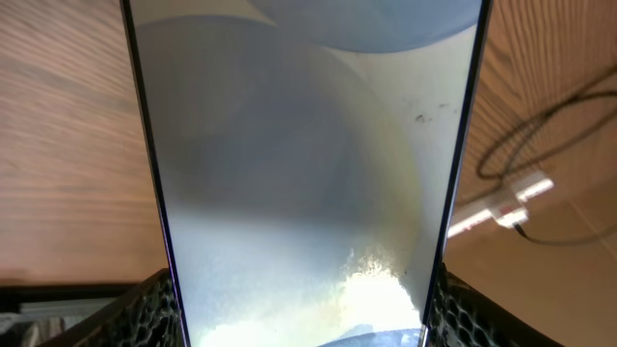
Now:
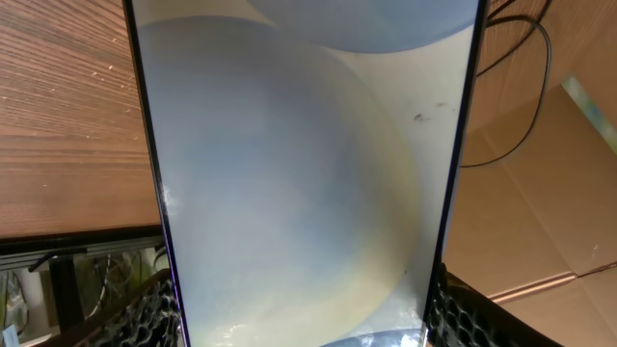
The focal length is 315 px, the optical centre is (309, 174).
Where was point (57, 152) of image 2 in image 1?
hidden
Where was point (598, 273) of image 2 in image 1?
out of view
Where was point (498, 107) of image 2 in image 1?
[589, 178]
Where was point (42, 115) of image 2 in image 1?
hidden
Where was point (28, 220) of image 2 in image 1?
[133, 269]
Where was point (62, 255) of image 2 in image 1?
hidden
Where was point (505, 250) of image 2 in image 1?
out of view
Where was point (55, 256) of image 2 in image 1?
hidden
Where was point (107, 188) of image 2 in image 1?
hidden
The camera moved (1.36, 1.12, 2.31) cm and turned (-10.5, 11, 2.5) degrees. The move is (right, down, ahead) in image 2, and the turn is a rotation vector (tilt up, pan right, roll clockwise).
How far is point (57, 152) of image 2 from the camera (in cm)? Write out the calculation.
Match in image 1: hidden, so can't triangulate
Estimated depth ≈ 25.0 cm
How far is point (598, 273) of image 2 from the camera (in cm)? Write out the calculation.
Match in image 1: out of view, so can't triangulate
Estimated depth ≈ 75.6 cm
